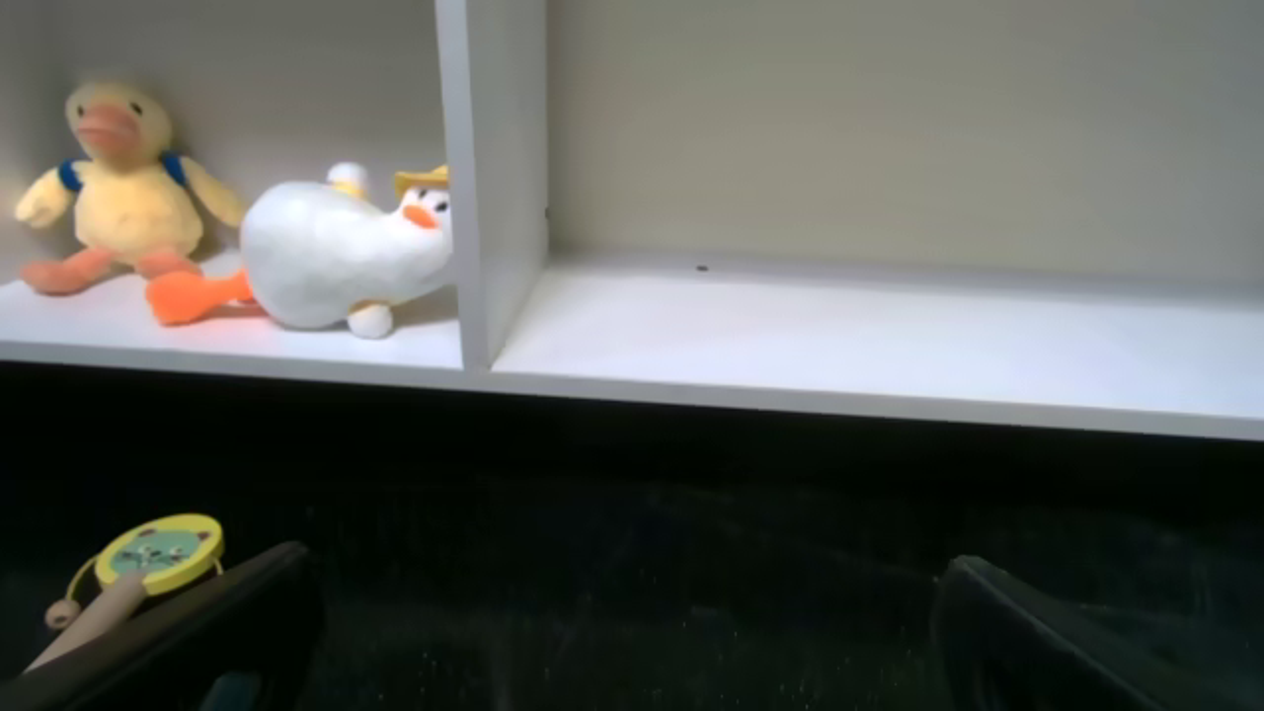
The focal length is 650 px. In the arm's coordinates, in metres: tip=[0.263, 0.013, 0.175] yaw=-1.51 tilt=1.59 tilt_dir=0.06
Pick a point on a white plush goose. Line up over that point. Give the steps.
White plush goose: pixel (338, 257)
Spot straight below the gripper: below the image
Error right in the image: about -0.144 m
Error up in the image: about 0.221 m
Image right, in the arm's axes = (cos(yaw), sin(yaw)) = (cos(-1.51), sin(-1.51)) = (0.061, -0.998)
Image up, in the arm's axes = (-sin(yaw), cos(yaw)) = (0.998, 0.061)
Move = error right * image right + error up * image up = -0.144 * (0.061, -0.998) + 0.221 * (0.998, 0.061) = (0.212, 0.157) m
Target = tip + move = (0.263, 0.013) + (0.212, 0.157) = (0.475, 0.170) m
Distance to move = sqrt(0.212^2 + 0.157^2) = 0.264 m
Already lined up (within 0.02 m)? 0.264 >= 0.02, so no
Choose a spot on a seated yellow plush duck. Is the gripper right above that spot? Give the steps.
Seated yellow plush duck: pixel (109, 178)
Spot straight below the gripper: below the image
Error right in the image: about -0.312 m
Error up in the image: about 0.305 m
Image right, in the arm's axes = (cos(yaw), sin(yaw)) = (cos(-1.51), sin(-1.51)) = (0.061, -0.998)
Image up, in the arm's axes = (-sin(yaw), cos(yaw)) = (0.998, 0.061)
Move = error right * image right + error up * image up = -0.312 * (0.061, -0.998) + 0.305 * (0.998, 0.061) = (0.285, 0.330) m
Target = tip + move = (0.263, 0.013) + (0.285, 0.330) = (0.548, 0.343) m
Distance to move = sqrt(0.285^2 + 0.330^2) = 0.436 m
Lined up (within 0.02 m)? 0.436 >= 0.02, so no
